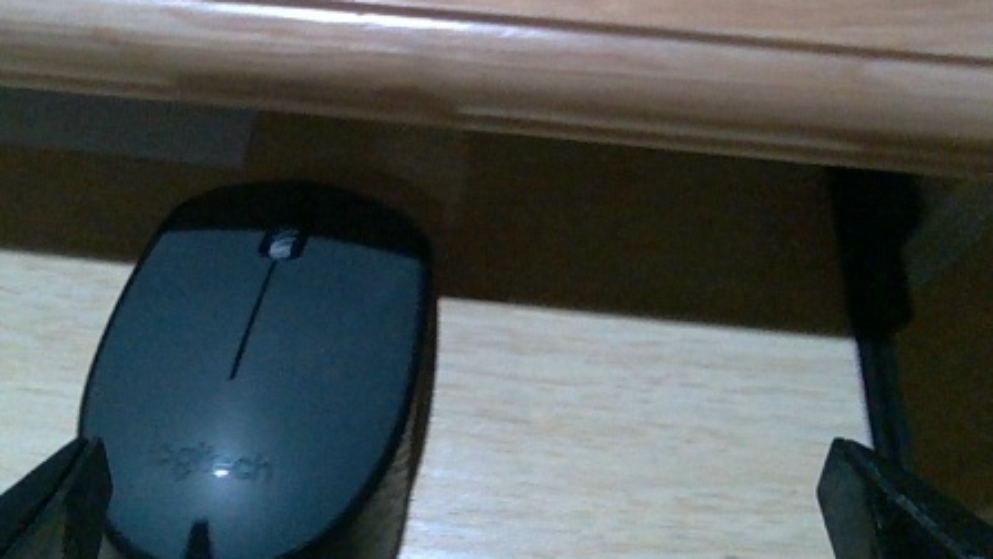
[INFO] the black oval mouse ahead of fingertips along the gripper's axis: 4.8 cm
